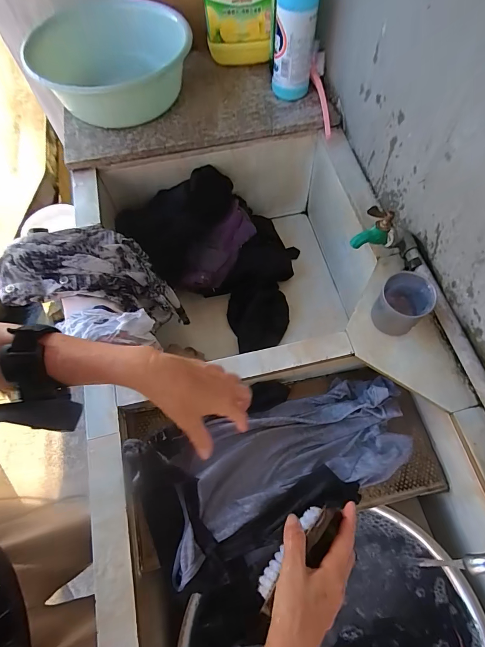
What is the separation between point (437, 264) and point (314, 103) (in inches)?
17.59

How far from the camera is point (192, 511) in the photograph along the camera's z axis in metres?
0.410

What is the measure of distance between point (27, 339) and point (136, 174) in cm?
51.4

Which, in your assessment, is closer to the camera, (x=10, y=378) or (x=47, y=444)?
(x=10, y=378)

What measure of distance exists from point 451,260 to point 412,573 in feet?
1.421

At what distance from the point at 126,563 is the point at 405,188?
65.1 cm

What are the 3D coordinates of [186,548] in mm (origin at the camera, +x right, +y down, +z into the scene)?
(-69, 284, 388)

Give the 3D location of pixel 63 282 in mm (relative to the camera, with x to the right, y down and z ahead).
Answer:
(-258, -50, 511)

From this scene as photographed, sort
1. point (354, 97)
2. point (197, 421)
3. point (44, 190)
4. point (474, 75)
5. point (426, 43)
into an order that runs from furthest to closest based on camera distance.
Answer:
1. point (44, 190)
2. point (354, 97)
3. point (426, 43)
4. point (474, 75)
5. point (197, 421)

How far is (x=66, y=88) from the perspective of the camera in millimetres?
619

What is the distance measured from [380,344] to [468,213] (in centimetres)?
19.3

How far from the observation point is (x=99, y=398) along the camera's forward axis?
458mm

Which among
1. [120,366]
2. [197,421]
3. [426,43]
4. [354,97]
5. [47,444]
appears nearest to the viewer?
[120,366]

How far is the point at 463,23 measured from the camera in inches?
15.83

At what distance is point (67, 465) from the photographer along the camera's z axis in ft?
3.771

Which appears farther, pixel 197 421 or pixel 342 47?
pixel 342 47

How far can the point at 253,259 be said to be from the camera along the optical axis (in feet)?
2.499

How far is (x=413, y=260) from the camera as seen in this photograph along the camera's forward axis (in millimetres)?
517

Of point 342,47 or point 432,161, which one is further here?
point 342,47

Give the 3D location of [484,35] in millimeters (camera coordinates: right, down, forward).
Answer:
(249, -287, 380)

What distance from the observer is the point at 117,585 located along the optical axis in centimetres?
36.5

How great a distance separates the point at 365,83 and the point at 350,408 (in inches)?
20.82

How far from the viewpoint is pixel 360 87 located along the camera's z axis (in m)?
0.626
